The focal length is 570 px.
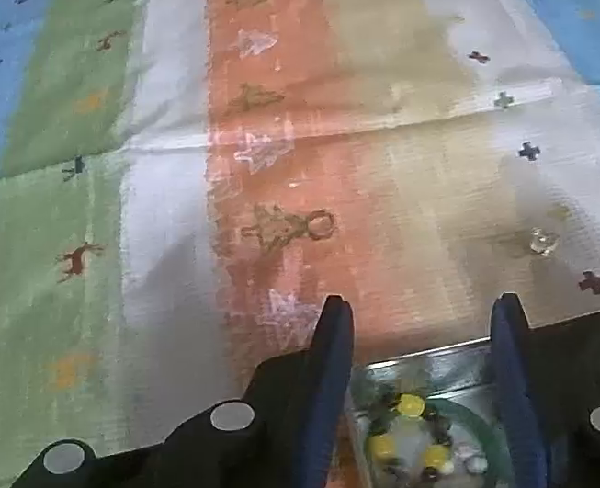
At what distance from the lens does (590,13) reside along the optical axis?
471 mm

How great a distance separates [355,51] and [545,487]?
434 mm

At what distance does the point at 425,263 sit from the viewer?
1.134ft

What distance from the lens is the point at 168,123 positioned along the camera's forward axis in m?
0.42

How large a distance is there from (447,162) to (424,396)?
6.80 inches

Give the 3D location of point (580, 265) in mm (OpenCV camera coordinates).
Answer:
(177, 17, 328)

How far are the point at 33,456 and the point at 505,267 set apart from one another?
1.022 ft

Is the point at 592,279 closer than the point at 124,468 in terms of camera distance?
No

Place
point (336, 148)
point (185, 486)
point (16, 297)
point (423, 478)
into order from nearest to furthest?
1. point (185, 486)
2. point (423, 478)
3. point (16, 297)
4. point (336, 148)

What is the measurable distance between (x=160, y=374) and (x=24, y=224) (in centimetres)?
16.5

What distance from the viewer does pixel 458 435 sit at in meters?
0.28

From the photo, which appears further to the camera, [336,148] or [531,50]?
[531,50]

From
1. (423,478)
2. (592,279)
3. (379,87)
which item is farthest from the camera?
(379,87)

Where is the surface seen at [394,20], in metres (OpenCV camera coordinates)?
(0.081, -0.202, 0.477)

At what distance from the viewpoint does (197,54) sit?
470 mm

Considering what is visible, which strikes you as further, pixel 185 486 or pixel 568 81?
pixel 568 81

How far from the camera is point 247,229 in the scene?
0.37m

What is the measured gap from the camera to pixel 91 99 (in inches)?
17.68

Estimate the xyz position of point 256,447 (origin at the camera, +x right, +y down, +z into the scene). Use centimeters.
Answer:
(-0.8, 3.2, 8.5)

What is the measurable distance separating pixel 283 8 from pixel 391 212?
250 mm

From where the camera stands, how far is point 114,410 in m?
0.30

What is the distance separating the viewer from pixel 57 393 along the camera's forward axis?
311 millimetres

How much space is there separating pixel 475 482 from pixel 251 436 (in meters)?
0.22
